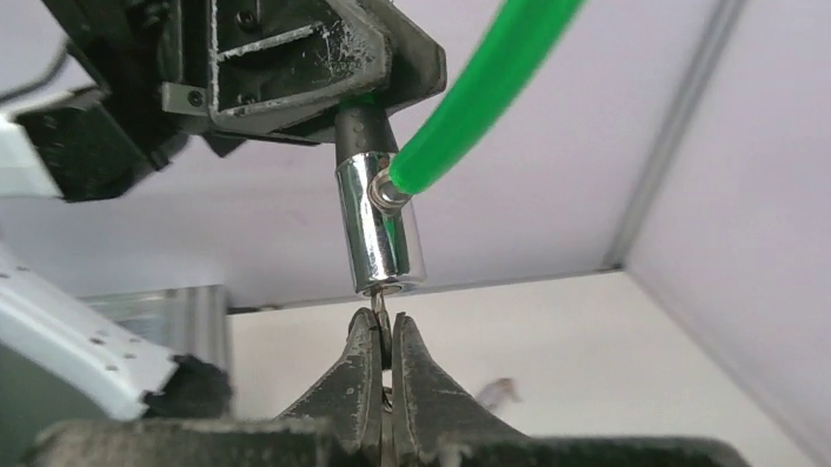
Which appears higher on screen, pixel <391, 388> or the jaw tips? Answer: In the photo, the jaw tips appear higher than pixel <391, 388>.
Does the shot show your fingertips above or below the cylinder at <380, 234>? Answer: In the shot, the fingertips are below the cylinder at <380, 234>.
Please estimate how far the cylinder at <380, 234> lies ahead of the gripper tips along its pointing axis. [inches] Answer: Along where the gripper points, the separation between its tips and the cylinder at <380, 234> is 0.5 in.
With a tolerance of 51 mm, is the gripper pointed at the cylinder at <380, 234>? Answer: yes
